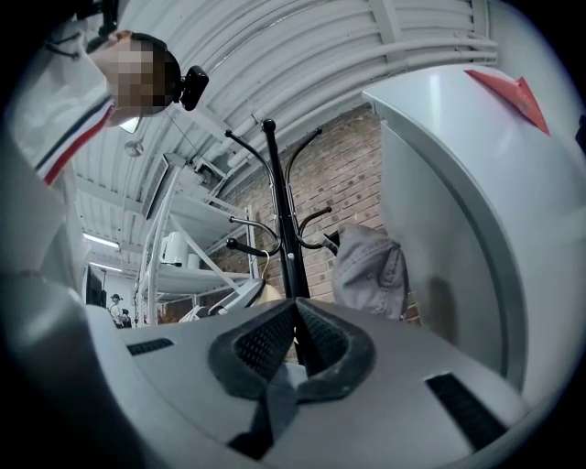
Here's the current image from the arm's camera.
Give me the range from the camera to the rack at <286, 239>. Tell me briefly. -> Looks like 30.8 cm.
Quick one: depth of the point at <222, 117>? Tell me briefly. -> 110.2 cm, roughly.
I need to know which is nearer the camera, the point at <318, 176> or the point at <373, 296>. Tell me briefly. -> The point at <373, 296>.
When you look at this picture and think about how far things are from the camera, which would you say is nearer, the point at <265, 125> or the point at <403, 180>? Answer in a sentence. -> The point at <265, 125> is closer.
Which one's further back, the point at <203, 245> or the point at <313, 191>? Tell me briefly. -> The point at <203, 245>, I'd say.
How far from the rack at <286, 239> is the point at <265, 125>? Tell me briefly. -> Straight line: 22.3 cm.
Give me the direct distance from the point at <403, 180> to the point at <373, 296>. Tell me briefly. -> About 26.1 cm, straight-line.
